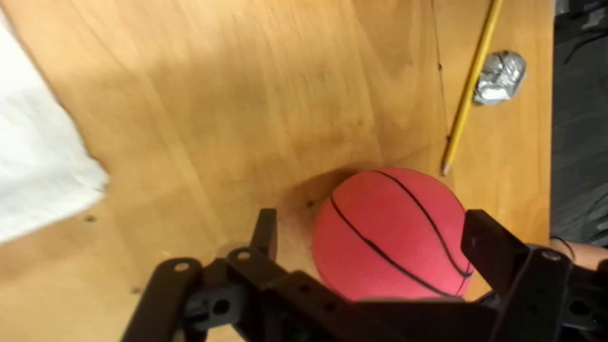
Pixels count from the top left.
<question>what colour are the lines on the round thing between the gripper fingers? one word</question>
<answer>black</answer>
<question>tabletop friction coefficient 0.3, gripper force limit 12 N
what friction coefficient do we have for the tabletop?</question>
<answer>The tabletop friction coefficient is 0.3.</answer>
<question>Camera-to-ball at (389, 232) range? Report lengths in cm. Roughly is fine. Digits only.</question>
<answer>22</answer>
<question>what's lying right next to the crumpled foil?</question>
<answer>a yellow pencil</answer>
<question>Identify whichever of point (235, 325) and point (52, 67) lies farther from the camera.</question>
<answer>point (52, 67)</answer>
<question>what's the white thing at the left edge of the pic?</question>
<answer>white paper or cloth</answer>
